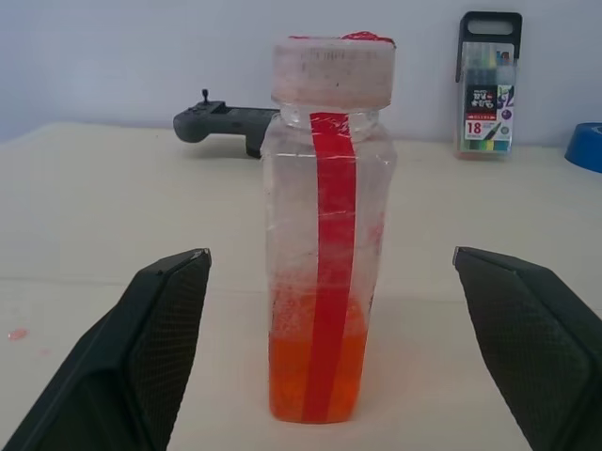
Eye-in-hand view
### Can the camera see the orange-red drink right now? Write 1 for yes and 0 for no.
1

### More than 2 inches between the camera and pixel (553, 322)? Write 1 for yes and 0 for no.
1

